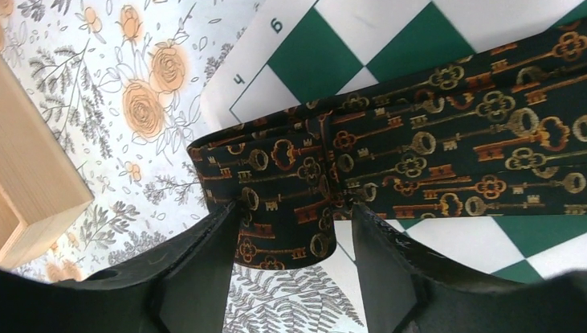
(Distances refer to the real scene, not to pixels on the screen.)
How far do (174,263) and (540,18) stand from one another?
0.15 metres

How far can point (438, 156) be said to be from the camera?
0.14 metres

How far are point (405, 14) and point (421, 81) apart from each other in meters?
0.03

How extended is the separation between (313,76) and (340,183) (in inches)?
2.16

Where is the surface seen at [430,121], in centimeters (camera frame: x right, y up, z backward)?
(5.7, 1.8, -14.2)

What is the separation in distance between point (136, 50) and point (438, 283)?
22.6cm

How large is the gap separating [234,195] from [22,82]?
0.872ft

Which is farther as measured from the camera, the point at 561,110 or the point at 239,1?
the point at 239,1

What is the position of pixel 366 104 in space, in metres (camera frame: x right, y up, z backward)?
(0.033, 0.028, -0.156)

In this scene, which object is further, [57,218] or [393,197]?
[57,218]

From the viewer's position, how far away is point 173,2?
0.20 meters

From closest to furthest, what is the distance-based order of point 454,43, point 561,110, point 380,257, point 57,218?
point 380,257
point 561,110
point 454,43
point 57,218

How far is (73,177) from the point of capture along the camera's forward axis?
296 millimetres

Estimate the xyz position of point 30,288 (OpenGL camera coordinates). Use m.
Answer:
(-0.030, -0.014, -0.039)

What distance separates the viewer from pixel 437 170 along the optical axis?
0.482ft

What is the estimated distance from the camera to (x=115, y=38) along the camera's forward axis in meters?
0.23

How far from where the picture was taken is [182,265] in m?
0.08

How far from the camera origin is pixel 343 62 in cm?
16.2

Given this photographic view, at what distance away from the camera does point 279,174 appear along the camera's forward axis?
143 millimetres

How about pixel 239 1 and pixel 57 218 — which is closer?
pixel 239 1

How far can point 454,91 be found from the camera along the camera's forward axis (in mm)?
139

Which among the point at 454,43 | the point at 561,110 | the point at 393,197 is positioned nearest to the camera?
the point at 561,110

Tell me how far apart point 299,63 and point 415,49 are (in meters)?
0.06
